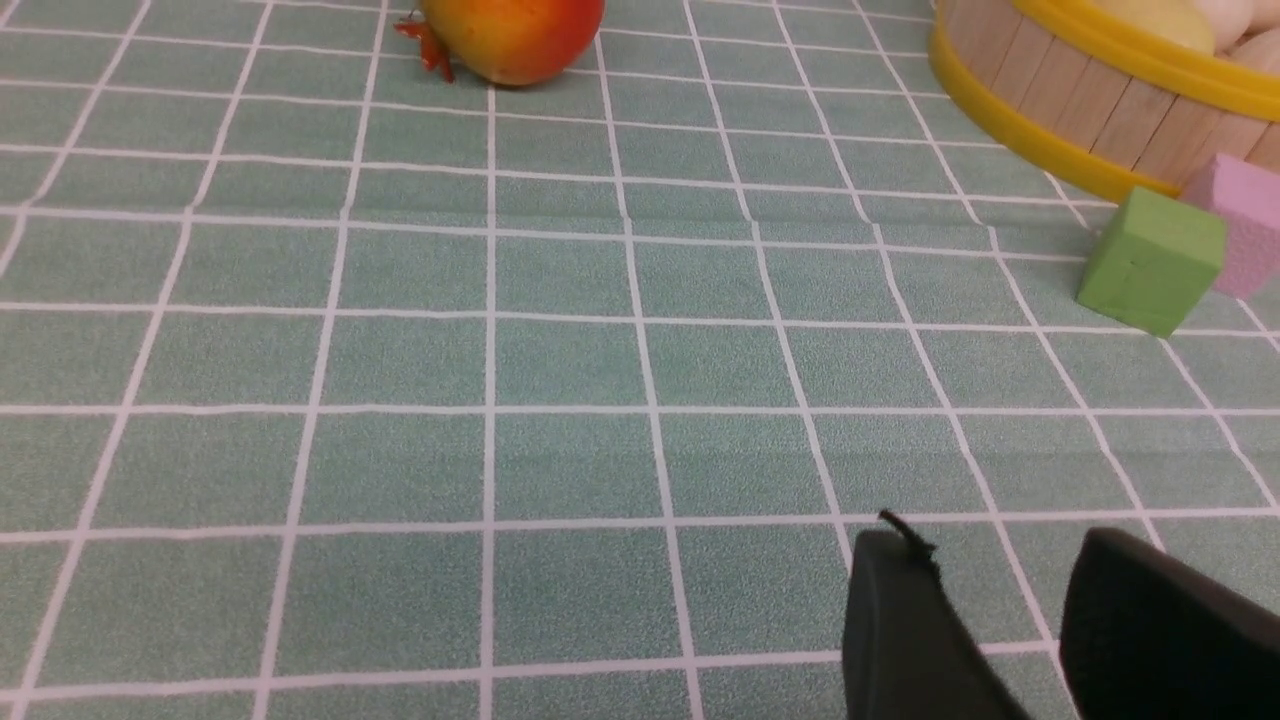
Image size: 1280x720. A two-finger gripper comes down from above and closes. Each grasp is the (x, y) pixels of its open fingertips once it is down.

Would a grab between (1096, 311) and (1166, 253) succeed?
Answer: No

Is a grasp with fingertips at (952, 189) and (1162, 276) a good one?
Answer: No

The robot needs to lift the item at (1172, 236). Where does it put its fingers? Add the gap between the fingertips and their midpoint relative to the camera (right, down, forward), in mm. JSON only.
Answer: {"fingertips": [[1056, 251], [1212, 312]], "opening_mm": 57, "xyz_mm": [177, -33, 329]}

